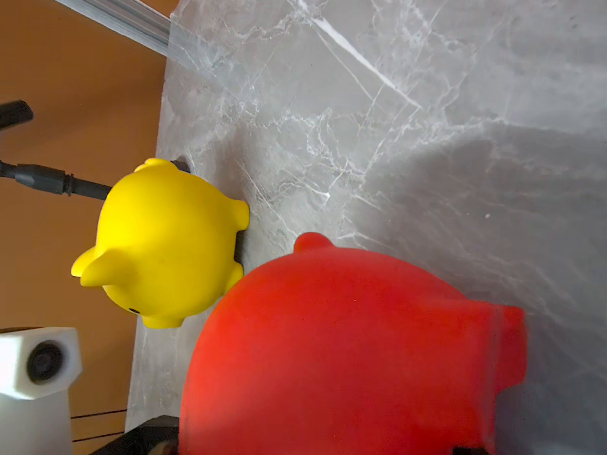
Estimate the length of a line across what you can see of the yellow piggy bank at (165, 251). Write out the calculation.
Physical span ≈ 10.3 cm
Edges: (133, 311), (204, 181)
Span in the image = sqrt((204 - 133)^2 + (311 - 181)^2) = 148 px
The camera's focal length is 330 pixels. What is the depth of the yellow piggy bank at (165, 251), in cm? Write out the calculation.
Depth = focal length * physical span / span in the image = 330 * 10.3 / 148 = 23.0 cm
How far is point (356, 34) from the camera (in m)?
0.20
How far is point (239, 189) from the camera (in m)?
0.30
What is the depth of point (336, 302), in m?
0.08
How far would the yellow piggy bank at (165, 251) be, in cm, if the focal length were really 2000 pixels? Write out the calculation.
Depth = focal length * physical span / span in the image = 2000 * 10.3 / 148 = 139.2 cm
